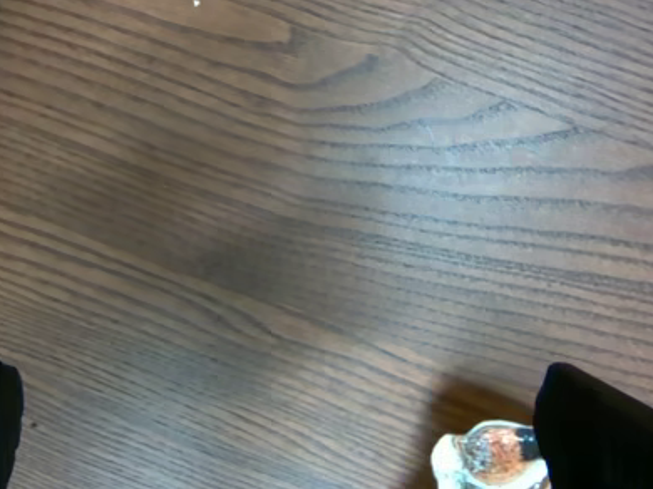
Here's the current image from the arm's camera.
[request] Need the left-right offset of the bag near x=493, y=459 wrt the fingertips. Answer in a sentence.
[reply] The left-right offset of the bag near x=493, y=459 with respect to the end effector is 3.9 inches right.
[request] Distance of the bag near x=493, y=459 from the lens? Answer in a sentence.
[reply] From the lens, the bag near x=493, y=459 is about 9.5 inches away.
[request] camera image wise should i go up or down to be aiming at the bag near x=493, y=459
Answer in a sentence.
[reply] In my own camera frame, to point at the bag near x=493, y=459 I have to go down.
